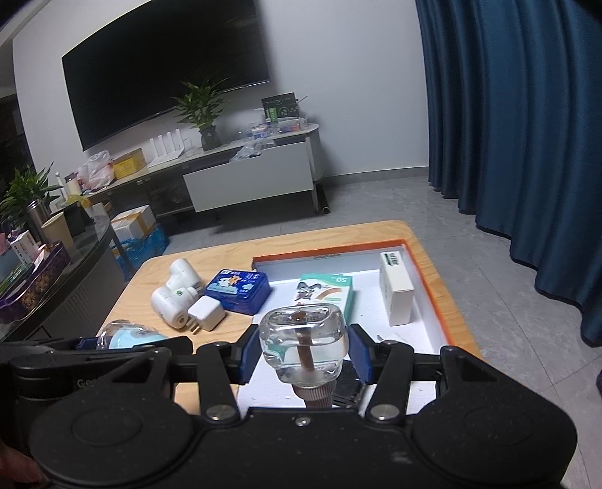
The point at (316, 51) nearer to the lens than the point at (505, 292)? -> no
Camera-wise, the dark blue curtain or the point at (507, 202), which is closer? -> the dark blue curtain
The orange-rimmed white tray @ (421, 280) — depth? -> approximately 0.322 metres
Between the point at (295, 171) and the point at (454, 267), which is nearer the lens? -> the point at (454, 267)
